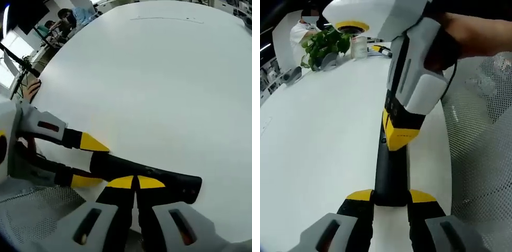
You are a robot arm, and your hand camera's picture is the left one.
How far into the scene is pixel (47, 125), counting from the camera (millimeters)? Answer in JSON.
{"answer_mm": 97}
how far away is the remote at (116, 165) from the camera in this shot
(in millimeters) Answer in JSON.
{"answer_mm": 143}
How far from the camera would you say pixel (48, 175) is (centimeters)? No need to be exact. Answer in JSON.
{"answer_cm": 9}
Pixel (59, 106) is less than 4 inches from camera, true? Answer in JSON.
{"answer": false}
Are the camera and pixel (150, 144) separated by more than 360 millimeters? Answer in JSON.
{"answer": false}
